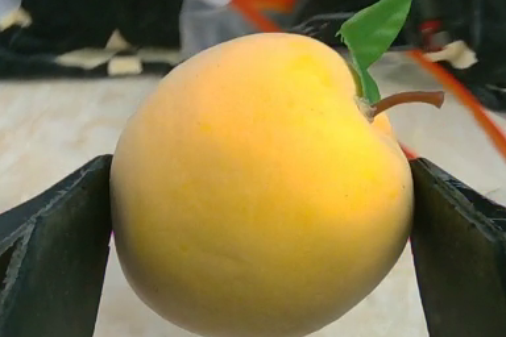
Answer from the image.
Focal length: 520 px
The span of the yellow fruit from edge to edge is 6.7 cm.
